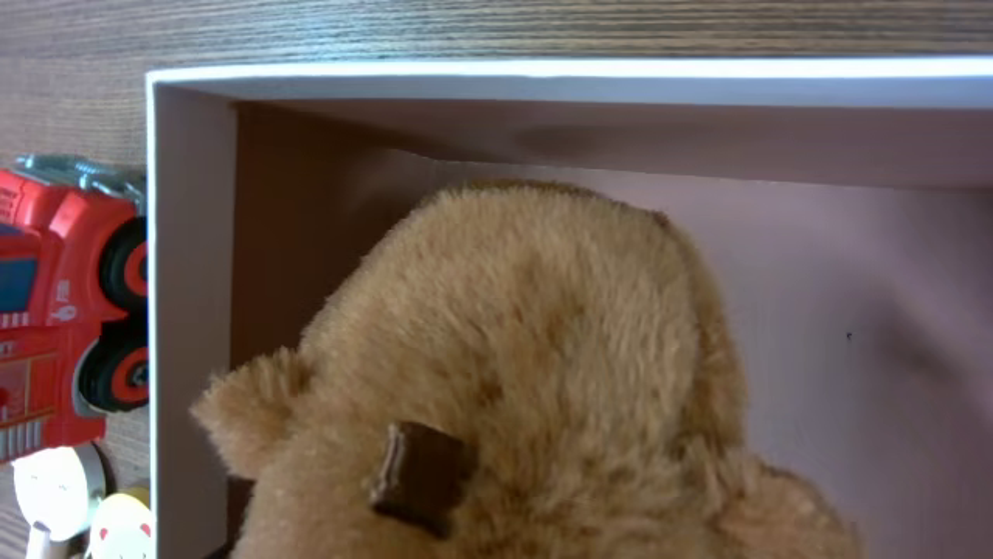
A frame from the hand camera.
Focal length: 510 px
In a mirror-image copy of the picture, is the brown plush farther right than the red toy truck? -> no
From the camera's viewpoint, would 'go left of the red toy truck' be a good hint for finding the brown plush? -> no
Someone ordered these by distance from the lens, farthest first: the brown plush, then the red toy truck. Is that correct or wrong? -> wrong
